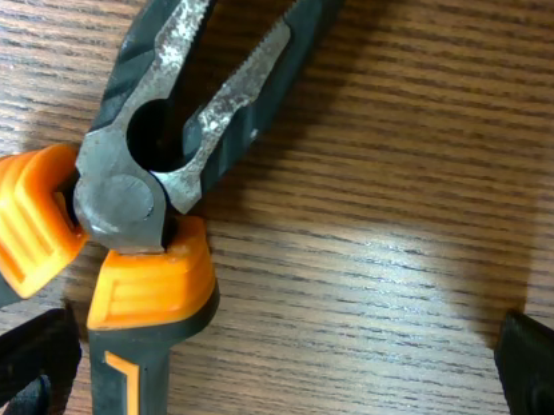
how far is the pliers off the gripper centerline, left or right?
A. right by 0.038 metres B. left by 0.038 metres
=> B
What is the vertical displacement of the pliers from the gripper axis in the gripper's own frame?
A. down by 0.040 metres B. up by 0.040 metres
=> B
